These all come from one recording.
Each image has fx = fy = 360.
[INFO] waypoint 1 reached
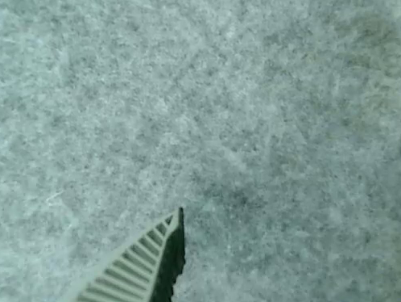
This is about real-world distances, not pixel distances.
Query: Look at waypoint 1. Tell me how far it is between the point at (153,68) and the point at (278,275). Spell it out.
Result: Ten centimetres.
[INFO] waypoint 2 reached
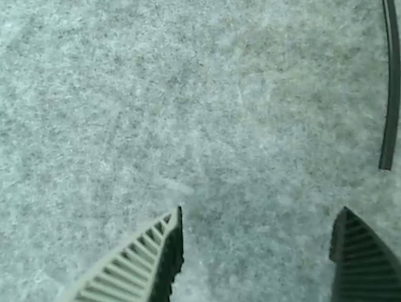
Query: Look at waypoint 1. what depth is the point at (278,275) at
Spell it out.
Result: Fifteen centimetres.
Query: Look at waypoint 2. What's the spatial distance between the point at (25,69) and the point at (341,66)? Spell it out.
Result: Fourteen centimetres.
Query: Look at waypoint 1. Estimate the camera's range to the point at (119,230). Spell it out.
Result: Fourteen centimetres.
